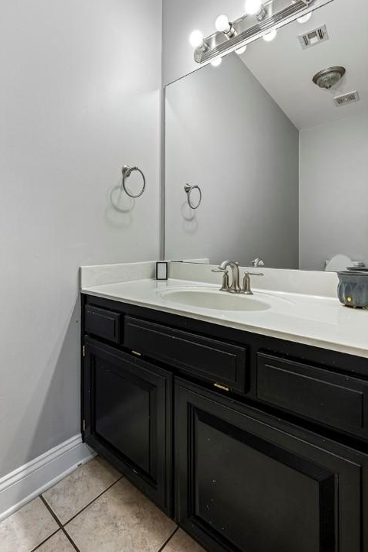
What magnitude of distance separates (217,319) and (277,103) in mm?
1040

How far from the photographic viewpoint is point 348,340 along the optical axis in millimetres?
627

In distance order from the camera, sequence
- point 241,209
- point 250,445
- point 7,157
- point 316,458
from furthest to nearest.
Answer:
point 241,209 > point 7,157 > point 250,445 > point 316,458

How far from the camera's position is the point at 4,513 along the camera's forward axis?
1122 millimetres

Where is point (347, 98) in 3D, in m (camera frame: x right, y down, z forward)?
(0.62, -0.67, 1.09)

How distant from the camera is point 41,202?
1201 millimetres

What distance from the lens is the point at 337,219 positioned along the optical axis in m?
1.15

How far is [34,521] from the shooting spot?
3.64 feet

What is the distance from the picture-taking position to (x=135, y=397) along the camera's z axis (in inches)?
43.5

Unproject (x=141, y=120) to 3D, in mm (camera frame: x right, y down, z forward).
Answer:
(-238, -877, 1620)

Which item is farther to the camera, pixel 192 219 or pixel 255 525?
pixel 192 219

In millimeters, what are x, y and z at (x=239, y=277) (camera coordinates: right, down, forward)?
(268, 5, 1404)

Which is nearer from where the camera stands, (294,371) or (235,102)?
(294,371)

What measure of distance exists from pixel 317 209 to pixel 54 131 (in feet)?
3.78

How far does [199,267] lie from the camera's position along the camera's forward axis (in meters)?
1.61

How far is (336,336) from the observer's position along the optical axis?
66 cm

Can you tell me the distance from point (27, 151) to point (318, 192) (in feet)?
3.88

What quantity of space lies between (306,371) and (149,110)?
5.31 feet

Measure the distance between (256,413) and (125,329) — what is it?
57cm

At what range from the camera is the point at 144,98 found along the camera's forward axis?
1.64 metres

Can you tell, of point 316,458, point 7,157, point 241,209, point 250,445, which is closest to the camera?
point 316,458

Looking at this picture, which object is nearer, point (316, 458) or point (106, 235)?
point (316, 458)

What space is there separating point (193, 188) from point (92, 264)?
70 cm
